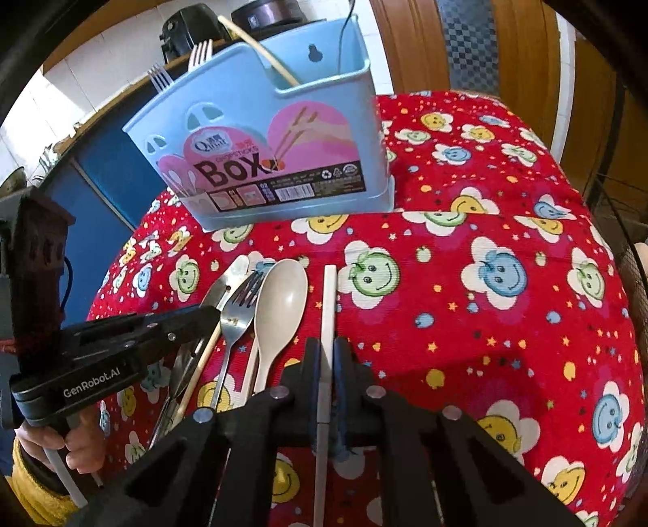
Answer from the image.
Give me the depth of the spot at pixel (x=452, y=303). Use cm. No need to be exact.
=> 11 cm
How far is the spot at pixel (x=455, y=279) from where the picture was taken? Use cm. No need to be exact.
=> 12 cm
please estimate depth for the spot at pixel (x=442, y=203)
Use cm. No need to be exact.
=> 16 cm
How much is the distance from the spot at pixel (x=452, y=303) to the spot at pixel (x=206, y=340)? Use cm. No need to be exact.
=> 15 cm
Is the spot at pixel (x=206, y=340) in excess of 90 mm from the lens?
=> yep
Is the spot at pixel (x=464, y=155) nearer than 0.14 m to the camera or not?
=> nope
